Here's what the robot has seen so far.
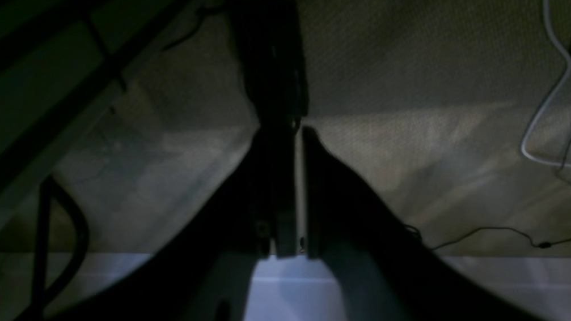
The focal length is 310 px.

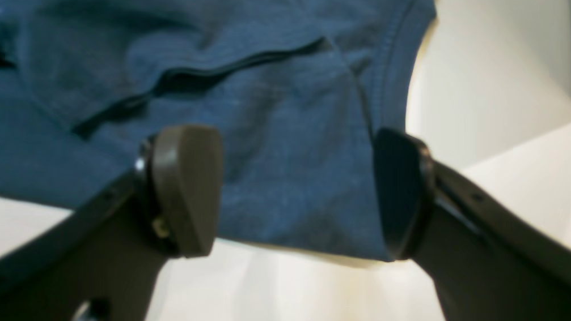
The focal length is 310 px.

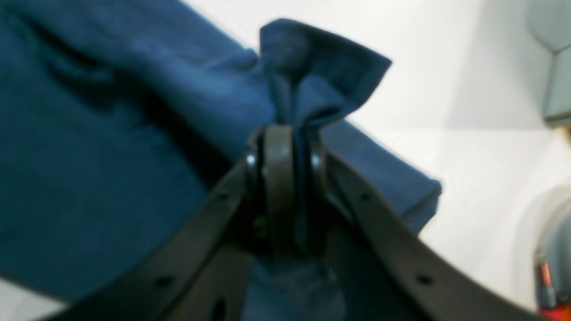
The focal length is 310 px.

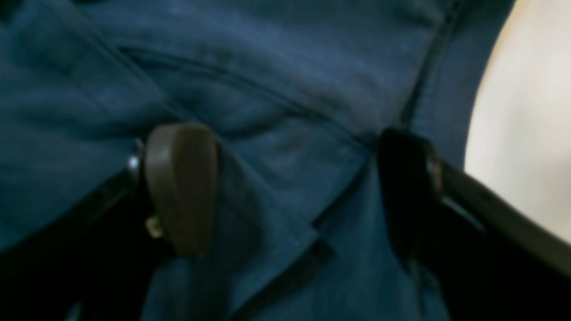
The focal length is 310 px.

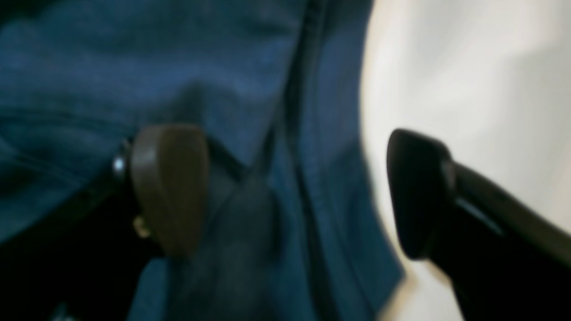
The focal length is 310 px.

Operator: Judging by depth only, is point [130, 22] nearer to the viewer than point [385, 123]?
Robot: yes
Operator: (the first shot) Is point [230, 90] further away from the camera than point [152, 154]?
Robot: no
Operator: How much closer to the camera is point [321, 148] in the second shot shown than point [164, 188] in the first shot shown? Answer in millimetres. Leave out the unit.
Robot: 728
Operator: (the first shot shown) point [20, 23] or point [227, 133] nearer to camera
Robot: point [20, 23]
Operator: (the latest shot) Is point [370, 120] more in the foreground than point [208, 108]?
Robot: no
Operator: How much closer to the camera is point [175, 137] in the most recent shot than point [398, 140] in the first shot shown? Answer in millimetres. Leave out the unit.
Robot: 624
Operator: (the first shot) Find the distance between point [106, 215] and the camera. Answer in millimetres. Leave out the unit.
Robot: 1069
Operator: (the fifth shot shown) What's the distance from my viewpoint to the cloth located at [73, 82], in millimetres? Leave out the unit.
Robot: 96
